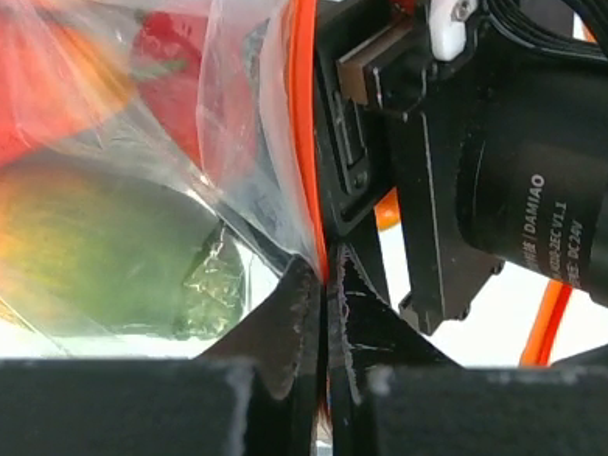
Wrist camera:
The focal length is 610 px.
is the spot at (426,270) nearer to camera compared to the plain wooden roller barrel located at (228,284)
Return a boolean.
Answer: This photo doesn't show any plain wooden roller barrel.
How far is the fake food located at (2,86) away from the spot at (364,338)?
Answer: around 19.4 centimeters
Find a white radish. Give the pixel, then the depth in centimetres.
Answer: I can't see the white radish here.
